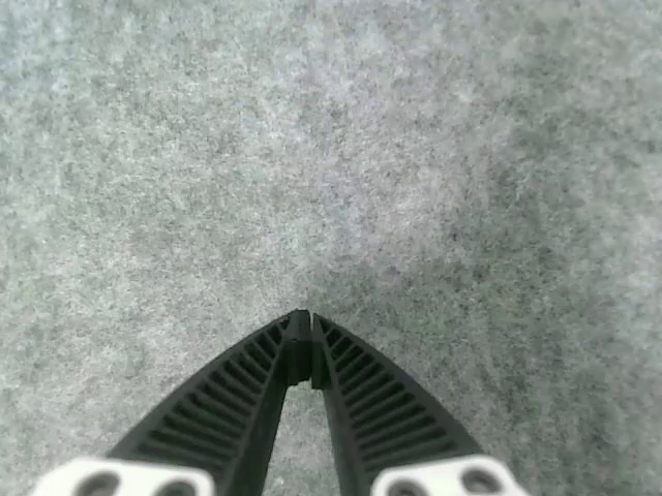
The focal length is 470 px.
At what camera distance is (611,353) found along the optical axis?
0.127 m

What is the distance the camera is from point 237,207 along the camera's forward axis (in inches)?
5.48

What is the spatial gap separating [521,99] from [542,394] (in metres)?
0.084

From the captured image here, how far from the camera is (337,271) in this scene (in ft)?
0.443

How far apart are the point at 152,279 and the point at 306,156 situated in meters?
0.059

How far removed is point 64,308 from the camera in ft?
0.457

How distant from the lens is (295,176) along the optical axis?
139mm

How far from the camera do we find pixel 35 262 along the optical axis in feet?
0.464

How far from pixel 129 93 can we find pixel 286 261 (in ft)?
0.237

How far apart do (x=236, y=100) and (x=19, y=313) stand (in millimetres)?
91

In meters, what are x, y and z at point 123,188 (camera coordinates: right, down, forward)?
(-0.066, -0.018, 0.142)

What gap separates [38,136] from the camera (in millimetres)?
146

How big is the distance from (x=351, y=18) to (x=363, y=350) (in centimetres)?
10.1

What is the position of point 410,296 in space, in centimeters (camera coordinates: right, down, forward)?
(2.0, 1.4, 13.3)

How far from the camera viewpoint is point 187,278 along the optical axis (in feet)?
0.453

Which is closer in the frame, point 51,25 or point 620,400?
point 620,400

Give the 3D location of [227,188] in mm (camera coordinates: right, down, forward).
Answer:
(-34, -18, 140)

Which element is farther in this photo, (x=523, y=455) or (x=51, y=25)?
(x=51, y=25)

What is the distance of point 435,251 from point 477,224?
14mm

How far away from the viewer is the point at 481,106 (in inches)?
5.41
